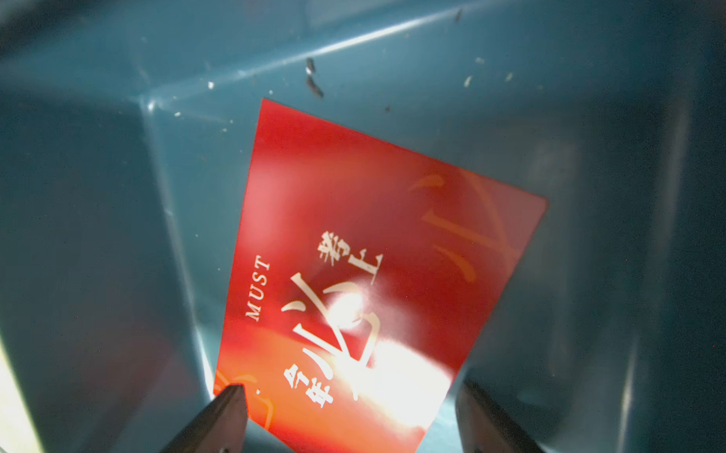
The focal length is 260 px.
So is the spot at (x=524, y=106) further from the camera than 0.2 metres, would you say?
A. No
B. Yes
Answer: A.
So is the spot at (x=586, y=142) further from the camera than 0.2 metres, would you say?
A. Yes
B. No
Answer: B.
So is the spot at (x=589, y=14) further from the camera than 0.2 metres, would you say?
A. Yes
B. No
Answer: B.
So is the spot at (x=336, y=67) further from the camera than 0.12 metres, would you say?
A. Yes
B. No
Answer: B.
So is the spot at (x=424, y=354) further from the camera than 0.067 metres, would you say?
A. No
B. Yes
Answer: B.
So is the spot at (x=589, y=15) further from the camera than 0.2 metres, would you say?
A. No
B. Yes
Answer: A.
